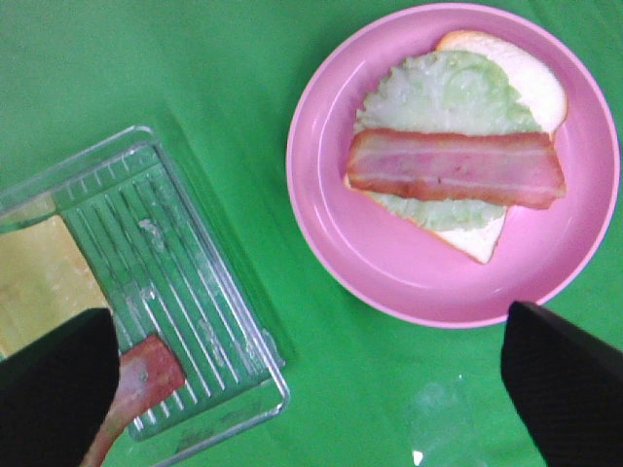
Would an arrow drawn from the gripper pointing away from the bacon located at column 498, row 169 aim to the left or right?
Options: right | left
left
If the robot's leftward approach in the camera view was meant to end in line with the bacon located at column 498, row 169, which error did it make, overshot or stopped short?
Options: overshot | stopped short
overshot
